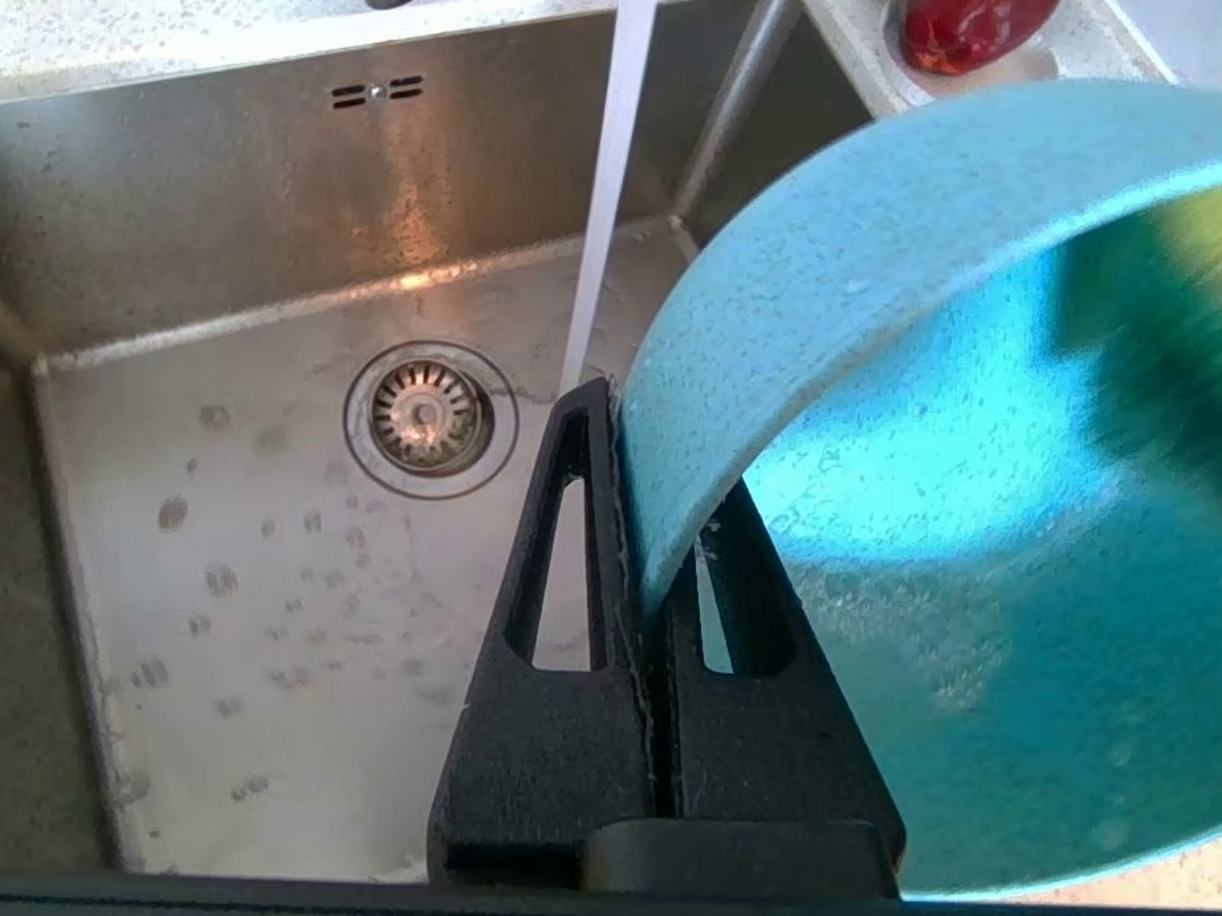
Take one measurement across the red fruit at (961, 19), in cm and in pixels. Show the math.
Real span ≈ 7.3 cm
Edges: (900, 19), (1049, 19)
Apparent span = 1049 - 900 = 149 px
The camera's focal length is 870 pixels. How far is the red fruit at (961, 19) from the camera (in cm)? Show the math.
Depth = focal length * real span / apparent span = 870 * 7.3 / 149 = 42.6 cm
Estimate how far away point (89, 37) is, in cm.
41.1
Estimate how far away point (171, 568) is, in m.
0.54
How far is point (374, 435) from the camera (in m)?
0.60
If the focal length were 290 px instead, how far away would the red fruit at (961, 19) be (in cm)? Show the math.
Depth = focal length * real span / apparent span = 290 * 7.3 / 149 = 14.2 cm
